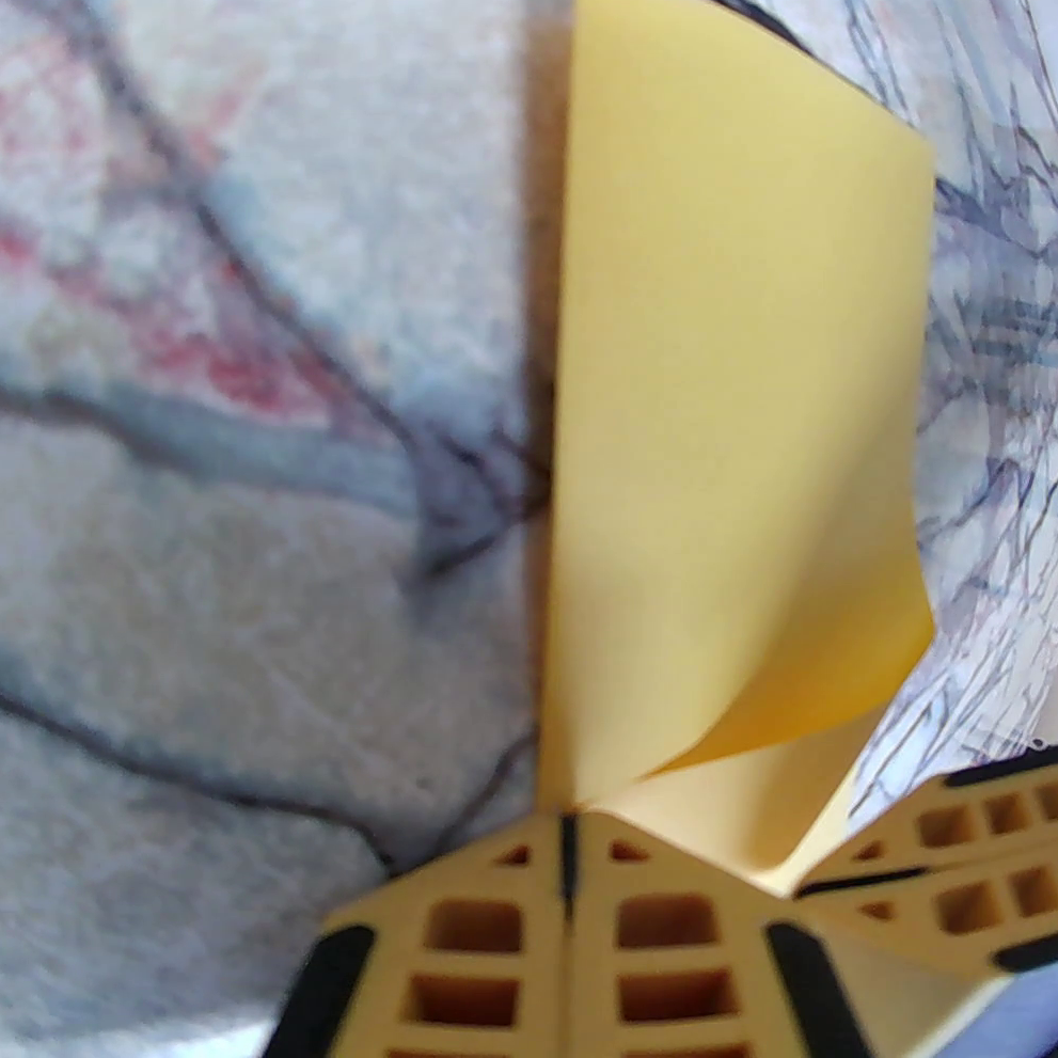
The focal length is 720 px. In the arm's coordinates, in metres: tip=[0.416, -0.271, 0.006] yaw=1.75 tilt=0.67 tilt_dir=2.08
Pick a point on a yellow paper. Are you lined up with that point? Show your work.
Yellow paper: pixel (737, 588)
Going straight down, the gripper lands at: (528, 818)
Error right in the picture ≈ 0.034 m
Error up in the picture ≈ 0.028 m
Picture right, in the arm's axes = (cos(yaw), sin(yaw)) = (cos(1.75), sin(1.75)) = (-0.178, 0.984)
Picture up, in the arm's axes = (-sin(yaw), cos(yaw)) = (-0.984, -0.178)
Move = error right × picture right + error up × picture up = 0.034 × (-0.178, 0.984) + 0.028 × (-0.984, -0.178) = (-0.034, 0.028) m
New position = tip + move = (0.416, -0.271) + (-0.034, 0.028) = (0.382, -0.243) m
Length of the move = √((-0.034)² + 0.028²) = 0.044 m
Lined up (within 0.02 m)? 0.044 ≥ 0.02, so no
